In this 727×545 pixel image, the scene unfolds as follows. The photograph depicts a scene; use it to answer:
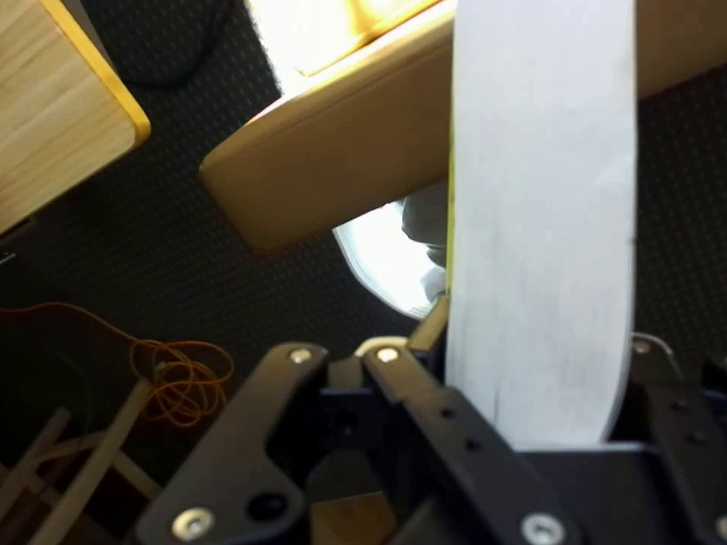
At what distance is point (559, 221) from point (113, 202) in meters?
1.528

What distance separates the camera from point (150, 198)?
1437 mm

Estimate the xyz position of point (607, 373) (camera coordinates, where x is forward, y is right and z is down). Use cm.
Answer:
(11.4, 5.2, 2.2)

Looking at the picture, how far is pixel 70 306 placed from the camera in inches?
68.00

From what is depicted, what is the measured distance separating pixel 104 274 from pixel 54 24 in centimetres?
134.2

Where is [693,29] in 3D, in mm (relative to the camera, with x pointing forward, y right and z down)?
(331, 206, -152)

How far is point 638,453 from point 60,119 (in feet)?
1.514

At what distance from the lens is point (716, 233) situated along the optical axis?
3.391 feet

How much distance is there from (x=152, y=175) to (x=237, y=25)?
445mm

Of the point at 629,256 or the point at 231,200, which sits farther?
the point at 231,200

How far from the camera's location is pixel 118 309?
5.556 feet

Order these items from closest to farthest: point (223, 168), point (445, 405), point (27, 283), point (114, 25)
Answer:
point (445, 405) → point (223, 168) → point (114, 25) → point (27, 283)

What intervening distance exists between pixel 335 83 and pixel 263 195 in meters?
0.115

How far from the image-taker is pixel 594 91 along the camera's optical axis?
11.6 centimetres

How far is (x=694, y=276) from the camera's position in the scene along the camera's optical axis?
1.090 metres

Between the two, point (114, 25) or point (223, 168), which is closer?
point (223, 168)

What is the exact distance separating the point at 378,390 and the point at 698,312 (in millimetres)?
1243

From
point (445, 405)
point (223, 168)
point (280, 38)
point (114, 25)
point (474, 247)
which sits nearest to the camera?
point (445, 405)

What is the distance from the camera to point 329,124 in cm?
43.0

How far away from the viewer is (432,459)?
8.6 cm

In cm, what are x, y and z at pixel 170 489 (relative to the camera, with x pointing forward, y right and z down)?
(8.7, -2.9, 3.3)

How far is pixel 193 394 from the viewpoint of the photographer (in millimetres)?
1814

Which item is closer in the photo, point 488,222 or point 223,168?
point 488,222
